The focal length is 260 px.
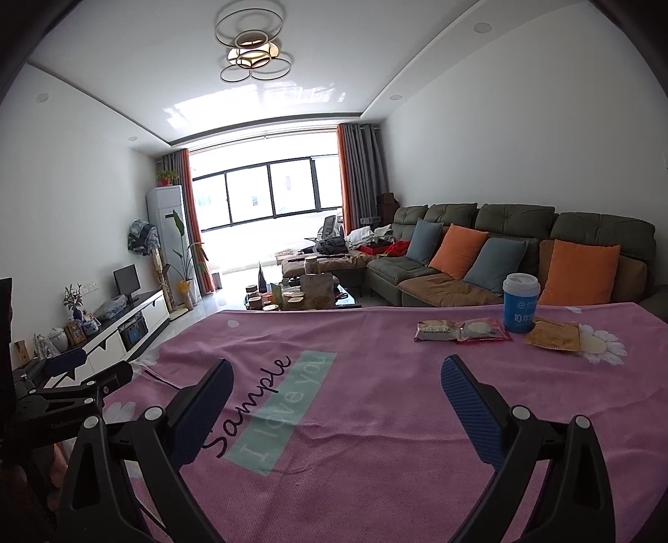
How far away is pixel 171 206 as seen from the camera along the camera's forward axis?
9.323ft

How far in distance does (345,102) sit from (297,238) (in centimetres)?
279.1

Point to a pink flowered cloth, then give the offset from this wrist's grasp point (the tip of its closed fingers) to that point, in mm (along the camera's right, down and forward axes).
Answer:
(376, 418), offset (35, 80, 81)

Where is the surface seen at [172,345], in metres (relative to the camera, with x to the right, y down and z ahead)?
(-0.284, 0.095, 0.370)

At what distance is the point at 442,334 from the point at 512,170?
6.040 ft

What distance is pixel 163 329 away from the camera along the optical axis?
2375 mm

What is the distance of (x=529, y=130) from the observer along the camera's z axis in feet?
3.670

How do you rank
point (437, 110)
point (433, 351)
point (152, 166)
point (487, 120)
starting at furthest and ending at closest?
point (152, 166) → point (437, 110) → point (487, 120) → point (433, 351)

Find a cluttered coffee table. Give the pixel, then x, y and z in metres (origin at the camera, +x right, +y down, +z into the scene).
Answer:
[301,297], at (-0.164, 0.034, 1.175)

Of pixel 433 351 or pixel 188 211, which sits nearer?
pixel 433 351

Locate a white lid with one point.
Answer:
[521, 282]

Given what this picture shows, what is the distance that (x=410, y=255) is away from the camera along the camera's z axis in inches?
90.47

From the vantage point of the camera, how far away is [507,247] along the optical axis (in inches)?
49.62

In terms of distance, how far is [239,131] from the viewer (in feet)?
9.702

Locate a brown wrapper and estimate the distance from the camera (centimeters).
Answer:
(553, 336), 24.6 centimeters

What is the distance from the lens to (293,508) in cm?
12.7

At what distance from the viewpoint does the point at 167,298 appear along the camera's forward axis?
2742mm

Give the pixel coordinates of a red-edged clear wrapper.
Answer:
(484, 330)

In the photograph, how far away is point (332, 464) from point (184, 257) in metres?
3.601

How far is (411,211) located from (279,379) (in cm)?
279.5

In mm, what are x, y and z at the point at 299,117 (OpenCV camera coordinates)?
(-521, -2398, 2982)

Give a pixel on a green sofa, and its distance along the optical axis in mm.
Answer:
(522,234), 1274 mm

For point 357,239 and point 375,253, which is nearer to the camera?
point 375,253
